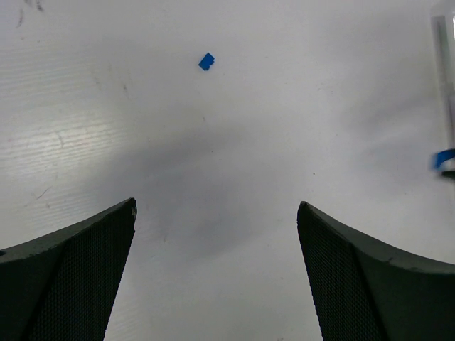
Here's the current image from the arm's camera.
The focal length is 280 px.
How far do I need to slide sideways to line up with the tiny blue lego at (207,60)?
0.7 in left
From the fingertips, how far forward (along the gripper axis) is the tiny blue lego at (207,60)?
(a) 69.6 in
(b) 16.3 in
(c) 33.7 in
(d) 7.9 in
(d)
